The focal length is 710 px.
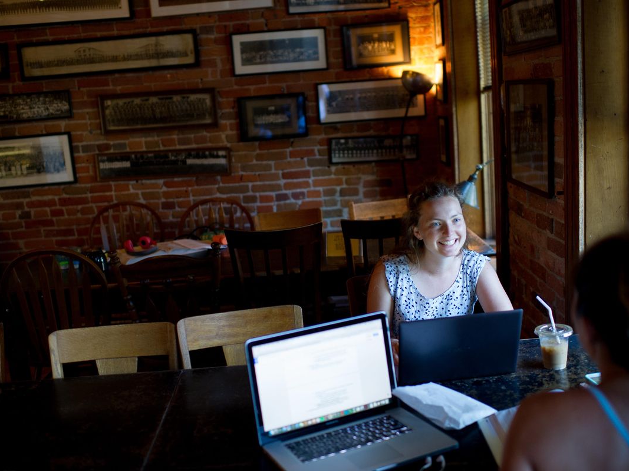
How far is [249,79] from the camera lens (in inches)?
198

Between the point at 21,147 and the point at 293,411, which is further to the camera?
the point at 21,147

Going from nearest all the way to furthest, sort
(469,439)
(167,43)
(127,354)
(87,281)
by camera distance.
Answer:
(469,439) < (127,354) < (87,281) < (167,43)

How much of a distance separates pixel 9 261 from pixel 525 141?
384 cm

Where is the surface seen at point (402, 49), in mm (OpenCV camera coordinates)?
(620, -1316, 4989)

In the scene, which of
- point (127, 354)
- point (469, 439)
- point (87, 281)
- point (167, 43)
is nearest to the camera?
point (469, 439)

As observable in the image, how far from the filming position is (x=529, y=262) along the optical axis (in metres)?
3.04

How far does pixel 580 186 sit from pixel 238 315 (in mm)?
1201

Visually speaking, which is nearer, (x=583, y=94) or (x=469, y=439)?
(x=469, y=439)

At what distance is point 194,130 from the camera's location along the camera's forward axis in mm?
5097

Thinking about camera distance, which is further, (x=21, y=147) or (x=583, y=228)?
(x=21, y=147)

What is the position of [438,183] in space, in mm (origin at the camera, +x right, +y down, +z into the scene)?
(419, -174, 2381)

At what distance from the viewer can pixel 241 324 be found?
2269 millimetres

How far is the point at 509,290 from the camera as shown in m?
3.45

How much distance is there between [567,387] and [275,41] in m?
3.75

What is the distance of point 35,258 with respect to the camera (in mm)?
4113

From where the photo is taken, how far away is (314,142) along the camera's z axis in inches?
202

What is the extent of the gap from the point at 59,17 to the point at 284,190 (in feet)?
6.48

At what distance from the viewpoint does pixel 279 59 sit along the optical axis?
4988 mm

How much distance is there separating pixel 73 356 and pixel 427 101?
3.54 meters

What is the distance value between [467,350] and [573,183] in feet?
2.83

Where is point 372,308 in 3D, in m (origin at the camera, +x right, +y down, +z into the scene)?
(0.20, 0.25, 2.38)

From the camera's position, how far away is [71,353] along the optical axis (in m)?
2.23
